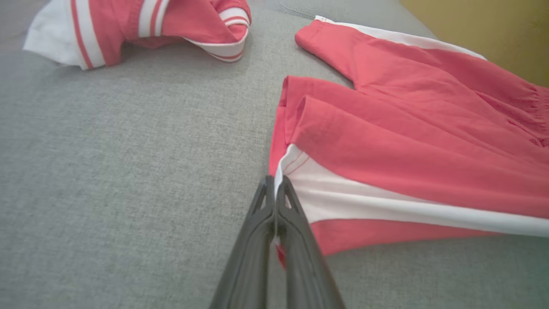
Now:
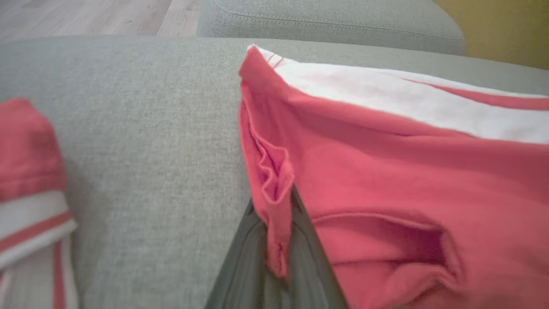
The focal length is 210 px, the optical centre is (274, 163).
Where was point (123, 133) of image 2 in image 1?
[257, 23]
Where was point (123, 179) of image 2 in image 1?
[261, 32]
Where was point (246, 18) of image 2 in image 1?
[299, 14]
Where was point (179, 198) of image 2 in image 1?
[283, 41]
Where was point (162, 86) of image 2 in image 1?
[268, 16]
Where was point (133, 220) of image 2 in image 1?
[267, 41]
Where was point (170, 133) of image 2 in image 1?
[276, 28]
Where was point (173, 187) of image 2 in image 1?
[280, 39]
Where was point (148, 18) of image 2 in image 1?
hidden
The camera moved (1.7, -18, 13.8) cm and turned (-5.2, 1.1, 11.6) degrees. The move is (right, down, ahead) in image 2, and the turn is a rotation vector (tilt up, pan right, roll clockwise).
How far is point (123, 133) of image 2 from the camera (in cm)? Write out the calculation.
In image 1: (257, 23)
Lens distortion: small
Without the rotation = (257, 23) rotated by (5.2, -1.1, -11.6) degrees = (220, 1)
Disparity in y = 1 - 133 = -132 px
Pixels from centre = 1 - 163 = -162 px
Depth = (focal length * move down - pixels from centre * move ahead) / disparity = (210 * (-18) - (-162) * 13.8) / (-132) = (-3780 - (-2235.6)) / (-132) = -1544.4 / (-132) = 11.7 cm
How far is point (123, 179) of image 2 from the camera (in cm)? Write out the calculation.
In image 1: (261, 32)
Lens distortion: small
Without the rotation = (261, 32) rotated by (5.2, -1.1, -11.6) degrees = (226, 10)
Disparity in y = 10 - 179 = -169 px
Pixels from centre = 10 - 163 = -153 px
Depth = (focal length * move down - pixels from centre * move ahead) / disparity = (210 * (-18) - (-153) * 13.8) / (-169) = (-3780 - (-2111.4)) / (-169) = -1668.6 / (-169) = 9.9 cm
